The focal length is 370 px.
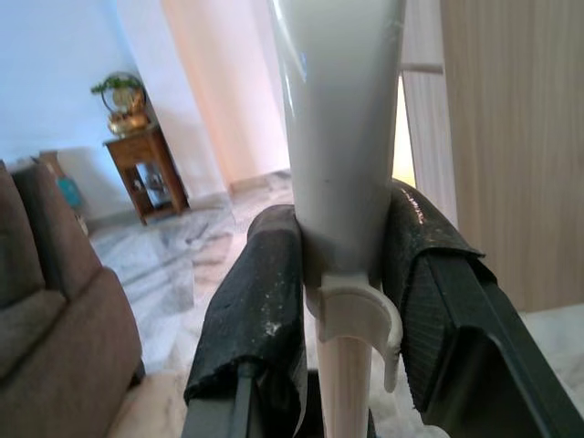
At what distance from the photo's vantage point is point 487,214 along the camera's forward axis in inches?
39.60

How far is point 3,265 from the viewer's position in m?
0.886

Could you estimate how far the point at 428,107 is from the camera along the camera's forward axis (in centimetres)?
100.0

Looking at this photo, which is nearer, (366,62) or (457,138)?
(366,62)

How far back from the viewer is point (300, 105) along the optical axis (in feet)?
0.225

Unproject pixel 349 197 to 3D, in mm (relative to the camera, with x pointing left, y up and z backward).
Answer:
(-11, 3, -73)

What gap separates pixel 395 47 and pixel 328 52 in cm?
1.3

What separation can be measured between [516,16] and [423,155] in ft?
1.416

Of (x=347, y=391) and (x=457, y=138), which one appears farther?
(x=457, y=138)

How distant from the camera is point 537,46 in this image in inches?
33.34

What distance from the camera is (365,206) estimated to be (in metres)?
0.073

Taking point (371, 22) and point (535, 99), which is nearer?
point (371, 22)

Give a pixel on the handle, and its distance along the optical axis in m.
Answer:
(342, 137), 0.068 m

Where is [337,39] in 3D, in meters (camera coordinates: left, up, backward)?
(-0.008, 0.030, -0.063)

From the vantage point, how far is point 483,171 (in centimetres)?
95.5

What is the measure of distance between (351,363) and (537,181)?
106.8 centimetres

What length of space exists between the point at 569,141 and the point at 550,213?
197 mm

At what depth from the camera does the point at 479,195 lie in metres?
0.982
